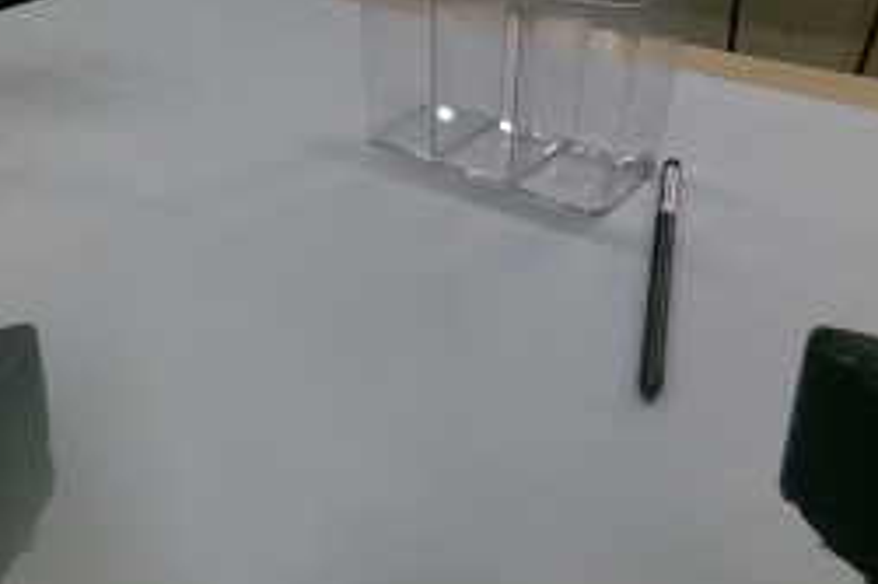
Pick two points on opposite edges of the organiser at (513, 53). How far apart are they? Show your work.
Physical span ≈ 13.2 cm
Edge pixels: (364, 37), (677, 71)
Span in the image = √((677 − 364)² + (71 − 37)²) = 315 px
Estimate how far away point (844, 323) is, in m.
0.251
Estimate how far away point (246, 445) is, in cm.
22.6
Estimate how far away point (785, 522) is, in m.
0.193
